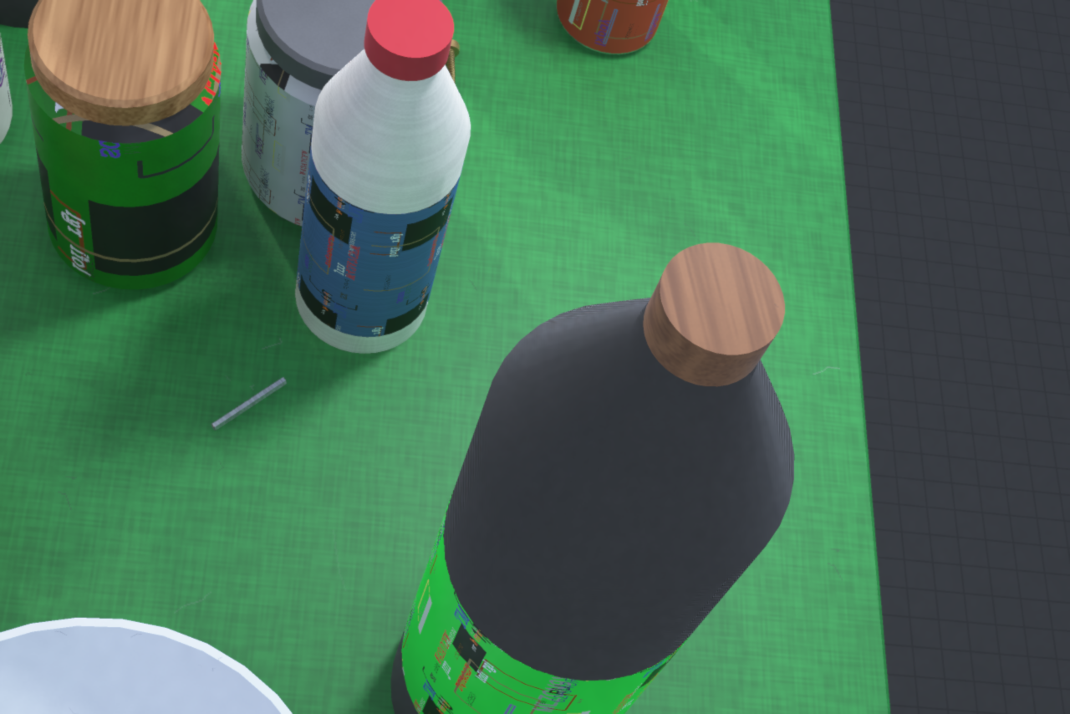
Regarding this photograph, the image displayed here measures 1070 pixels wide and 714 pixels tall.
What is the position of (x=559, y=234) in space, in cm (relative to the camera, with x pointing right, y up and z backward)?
(1.2, 5.7, -74.6)

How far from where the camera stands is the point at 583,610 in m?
0.433

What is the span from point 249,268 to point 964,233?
1.424 metres

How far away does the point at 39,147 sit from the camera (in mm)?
623

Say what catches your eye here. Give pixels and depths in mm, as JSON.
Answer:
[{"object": "jar", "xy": [126, 135], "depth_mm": 591}]

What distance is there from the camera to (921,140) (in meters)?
2.024

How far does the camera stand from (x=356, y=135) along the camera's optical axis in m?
0.575

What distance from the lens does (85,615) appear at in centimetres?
62.0

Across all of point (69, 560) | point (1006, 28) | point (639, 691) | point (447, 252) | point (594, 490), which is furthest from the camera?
point (1006, 28)

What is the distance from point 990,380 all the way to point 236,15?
1.304 m

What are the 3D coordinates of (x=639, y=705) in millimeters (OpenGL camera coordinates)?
(42, -141, -645)

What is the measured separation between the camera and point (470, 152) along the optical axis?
759mm

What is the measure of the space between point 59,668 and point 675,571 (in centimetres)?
26.9

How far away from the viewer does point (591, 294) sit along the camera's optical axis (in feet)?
2.406

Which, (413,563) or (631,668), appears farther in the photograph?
(413,563)

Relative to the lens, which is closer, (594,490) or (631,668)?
(594,490)

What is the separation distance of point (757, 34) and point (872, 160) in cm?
120.7

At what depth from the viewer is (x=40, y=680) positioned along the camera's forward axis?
1.887 feet
